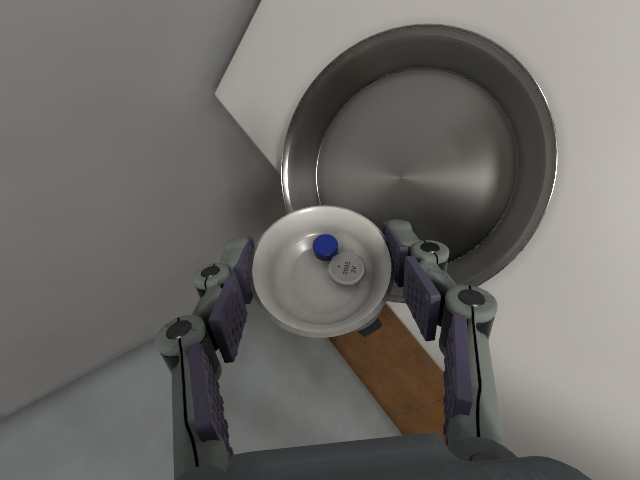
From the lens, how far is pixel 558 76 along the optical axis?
0.489 feet

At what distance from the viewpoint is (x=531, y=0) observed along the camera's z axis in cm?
14.7

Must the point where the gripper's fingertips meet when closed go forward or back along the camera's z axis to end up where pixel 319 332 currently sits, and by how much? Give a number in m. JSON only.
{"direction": "back", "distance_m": 0.020}

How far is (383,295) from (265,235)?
0.07m

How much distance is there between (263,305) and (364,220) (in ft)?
0.21

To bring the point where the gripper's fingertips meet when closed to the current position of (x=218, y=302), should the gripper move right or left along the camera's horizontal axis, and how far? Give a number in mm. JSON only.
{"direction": "left", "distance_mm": 37}

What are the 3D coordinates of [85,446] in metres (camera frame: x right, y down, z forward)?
(-0.504, 0.444, 0.611)

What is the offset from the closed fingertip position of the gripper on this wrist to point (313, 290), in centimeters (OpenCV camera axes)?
(-0.4, 1.6, 0.9)

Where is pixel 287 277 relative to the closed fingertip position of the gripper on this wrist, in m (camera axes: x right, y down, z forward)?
(-0.018, 0.010, 0.013)

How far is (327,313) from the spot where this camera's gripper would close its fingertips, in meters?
0.03

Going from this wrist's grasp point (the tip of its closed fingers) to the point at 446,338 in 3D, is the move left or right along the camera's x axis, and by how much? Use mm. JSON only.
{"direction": "right", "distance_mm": 42}

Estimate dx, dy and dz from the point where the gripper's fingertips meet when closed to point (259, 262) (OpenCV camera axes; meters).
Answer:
(-0.030, 0.001, 0.001)

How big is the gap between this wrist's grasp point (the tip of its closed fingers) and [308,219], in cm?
2.8

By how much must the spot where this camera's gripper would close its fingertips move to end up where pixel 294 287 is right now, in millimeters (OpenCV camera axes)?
(-14, 15, 10)

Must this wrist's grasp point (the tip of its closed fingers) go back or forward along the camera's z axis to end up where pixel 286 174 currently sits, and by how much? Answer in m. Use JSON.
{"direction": "forward", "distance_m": 0.056}

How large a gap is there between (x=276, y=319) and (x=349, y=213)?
66 millimetres

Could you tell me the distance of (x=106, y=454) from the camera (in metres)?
0.62

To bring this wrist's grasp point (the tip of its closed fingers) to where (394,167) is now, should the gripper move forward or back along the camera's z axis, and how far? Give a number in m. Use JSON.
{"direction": "forward", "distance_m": 0.048}

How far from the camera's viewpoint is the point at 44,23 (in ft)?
0.50

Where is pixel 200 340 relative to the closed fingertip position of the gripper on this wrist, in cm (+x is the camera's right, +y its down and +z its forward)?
(-3.8, 2.1, -5.0)
